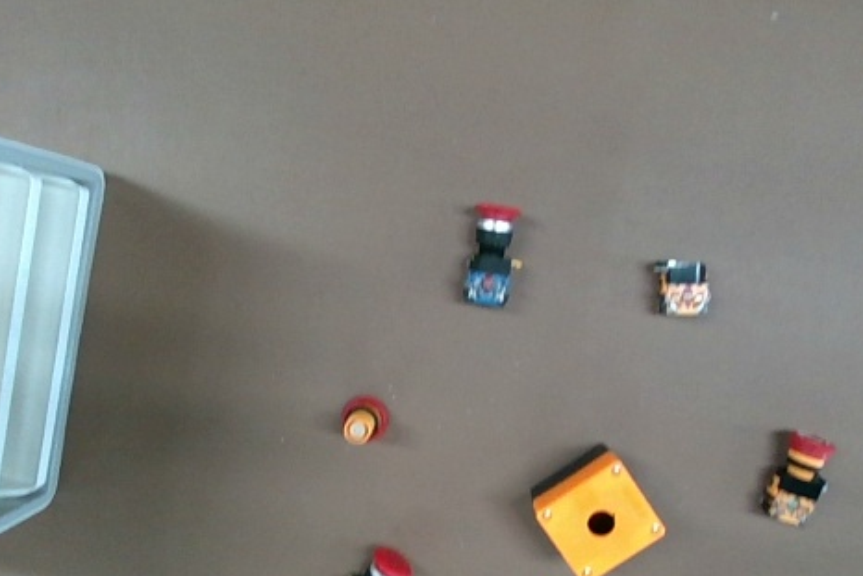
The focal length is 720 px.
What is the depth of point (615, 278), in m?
0.593
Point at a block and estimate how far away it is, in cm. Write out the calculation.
Position in the image: (595, 513)
Endpoints: (553, 542), (638, 485)
Span in the image = √((638 − 553)² + (542 − 485)²) = 102 px
Real span ≈ 7.9 cm
Distance from the camera = focal length × real span / span in the image = 720 × 7.9 / 102 = 55.8 cm
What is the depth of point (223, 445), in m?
0.609
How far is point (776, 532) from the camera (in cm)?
62.9
